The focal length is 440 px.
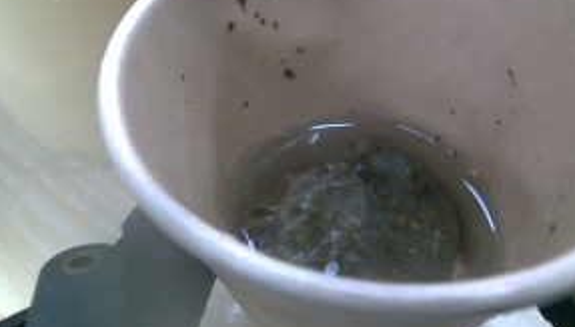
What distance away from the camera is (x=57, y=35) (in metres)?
0.132

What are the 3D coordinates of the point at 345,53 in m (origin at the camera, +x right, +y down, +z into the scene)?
(0.014, -0.026, 0.100)

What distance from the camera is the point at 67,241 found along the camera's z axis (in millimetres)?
145

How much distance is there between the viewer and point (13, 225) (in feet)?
0.492

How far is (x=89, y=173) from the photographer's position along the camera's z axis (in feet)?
0.532

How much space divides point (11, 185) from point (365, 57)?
134 mm

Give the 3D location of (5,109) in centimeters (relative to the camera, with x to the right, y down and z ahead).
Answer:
(-11.4, -2.2, 18.3)

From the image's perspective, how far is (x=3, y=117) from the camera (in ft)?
0.598

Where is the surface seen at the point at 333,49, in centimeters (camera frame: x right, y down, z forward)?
(1.1, -2.6, 9.9)

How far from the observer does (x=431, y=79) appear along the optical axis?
97 mm

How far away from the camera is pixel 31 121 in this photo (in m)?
0.169

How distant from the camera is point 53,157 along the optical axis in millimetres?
168

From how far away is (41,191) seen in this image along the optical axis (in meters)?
0.158

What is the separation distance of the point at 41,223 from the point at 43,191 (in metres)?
0.014
